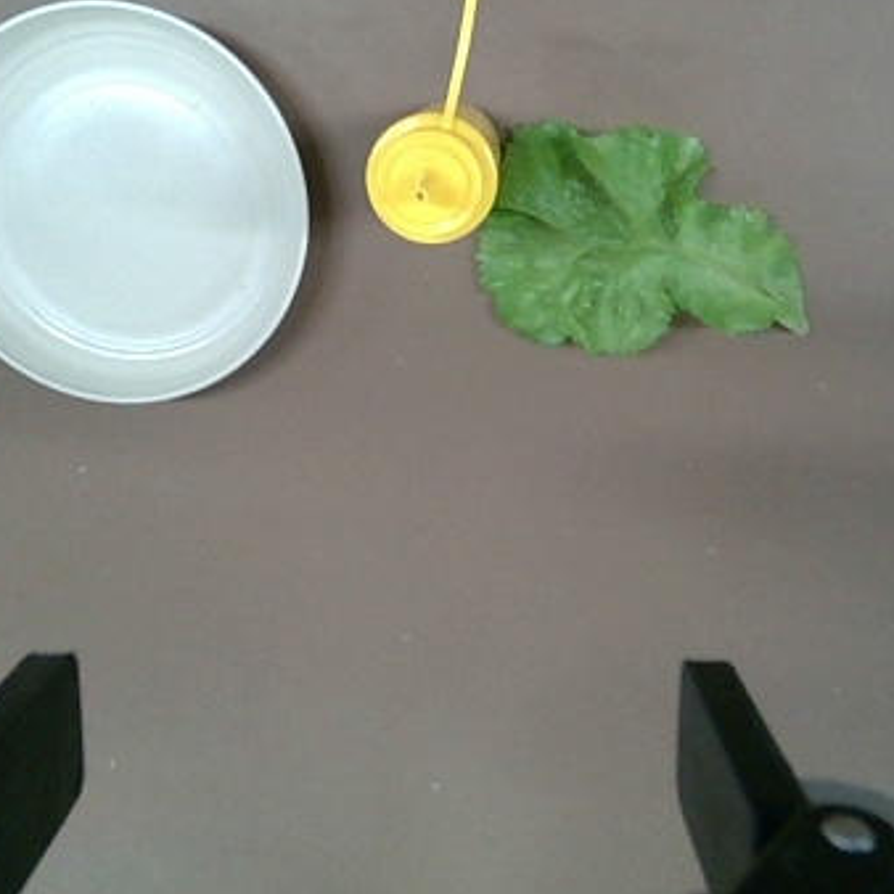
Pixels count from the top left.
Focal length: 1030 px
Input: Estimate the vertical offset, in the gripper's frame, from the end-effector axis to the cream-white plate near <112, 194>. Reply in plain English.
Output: The TCP, moving up or down in the gripper frame to center on the cream-white plate near <112, 194>, needs to go 3.0 inches up.
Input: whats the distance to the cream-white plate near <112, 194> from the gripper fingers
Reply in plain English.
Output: The fingertips are 16.0 inches from the cream-white plate near <112, 194>.
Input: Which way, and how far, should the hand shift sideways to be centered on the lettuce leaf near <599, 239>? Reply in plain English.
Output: Looks like 3.3 inches right.
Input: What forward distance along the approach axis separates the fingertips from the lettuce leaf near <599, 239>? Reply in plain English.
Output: 13.6 inches more.
